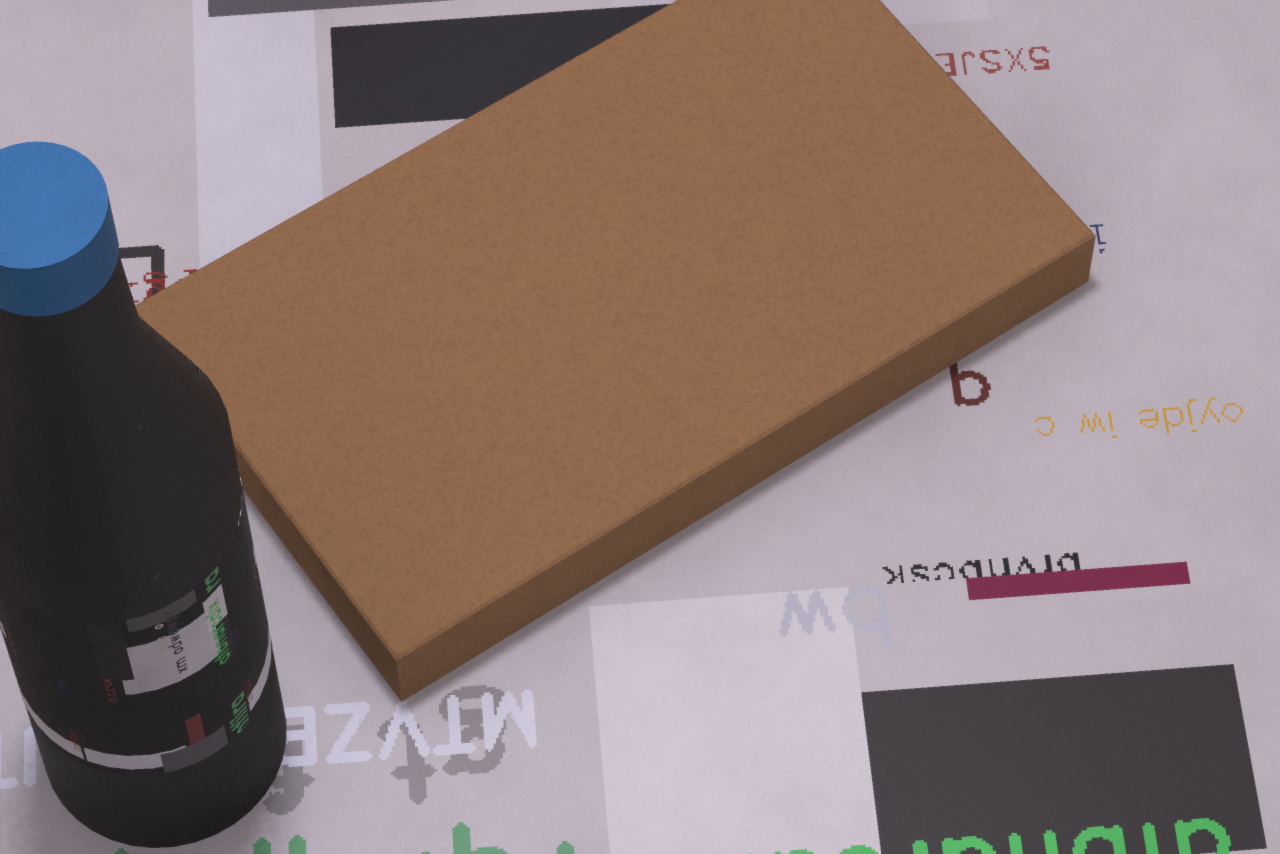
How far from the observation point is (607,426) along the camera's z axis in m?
0.967

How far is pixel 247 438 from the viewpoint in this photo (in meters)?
0.966

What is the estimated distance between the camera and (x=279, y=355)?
97.9cm

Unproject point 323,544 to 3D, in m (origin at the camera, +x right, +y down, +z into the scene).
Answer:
(-0.078, 0.029, 0.950)

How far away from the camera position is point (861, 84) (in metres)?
1.021

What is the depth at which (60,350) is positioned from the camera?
770 millimetres

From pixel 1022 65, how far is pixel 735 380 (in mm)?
142

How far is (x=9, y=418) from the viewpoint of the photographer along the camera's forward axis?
795 mm

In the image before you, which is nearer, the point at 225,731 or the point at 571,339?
the point at 225,731

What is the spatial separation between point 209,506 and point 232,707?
0.085 metres

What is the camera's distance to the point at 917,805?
0.938m

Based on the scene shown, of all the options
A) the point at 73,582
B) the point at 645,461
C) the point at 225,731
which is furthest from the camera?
the point at 645,461

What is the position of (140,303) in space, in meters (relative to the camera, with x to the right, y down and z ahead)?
(-0.128, -0.032, 0.987)

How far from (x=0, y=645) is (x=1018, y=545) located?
257mm

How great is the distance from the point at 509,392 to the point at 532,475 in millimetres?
25

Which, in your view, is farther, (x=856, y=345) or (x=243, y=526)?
(x=856, y=345)

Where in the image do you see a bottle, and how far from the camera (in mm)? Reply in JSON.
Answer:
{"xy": [122, 534], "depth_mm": 811}

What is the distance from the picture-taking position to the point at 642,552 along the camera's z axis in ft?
3.191
